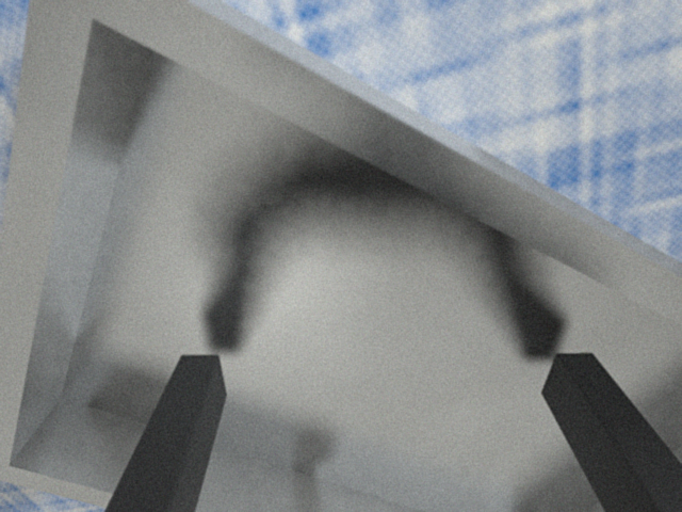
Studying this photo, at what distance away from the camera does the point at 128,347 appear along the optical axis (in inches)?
4.25

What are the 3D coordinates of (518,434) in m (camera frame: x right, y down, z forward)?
(0.054, 0.054, 0.125)

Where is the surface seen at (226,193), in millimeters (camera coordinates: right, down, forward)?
(-24, -13, 86)

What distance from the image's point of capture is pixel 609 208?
91 millimetres

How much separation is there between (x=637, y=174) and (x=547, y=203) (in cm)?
3.9

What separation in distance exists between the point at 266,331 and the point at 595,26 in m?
0.09

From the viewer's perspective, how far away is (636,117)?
8.1 centimetres

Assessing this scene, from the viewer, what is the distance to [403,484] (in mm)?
138

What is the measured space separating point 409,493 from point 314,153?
0.12 metres

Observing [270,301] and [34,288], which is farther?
[270,301]

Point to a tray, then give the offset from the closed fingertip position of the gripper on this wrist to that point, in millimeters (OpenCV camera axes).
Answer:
(296,278), offset (-22, -24, -6)

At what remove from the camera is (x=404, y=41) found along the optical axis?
7.5 centimetres

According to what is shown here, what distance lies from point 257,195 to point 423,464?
102 mm

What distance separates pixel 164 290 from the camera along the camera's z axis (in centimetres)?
9.9

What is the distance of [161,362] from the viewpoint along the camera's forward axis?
11.1 cm

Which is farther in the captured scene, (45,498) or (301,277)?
(45,498)

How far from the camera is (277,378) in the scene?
11.3 cm

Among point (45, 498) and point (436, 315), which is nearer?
point (436, 315)
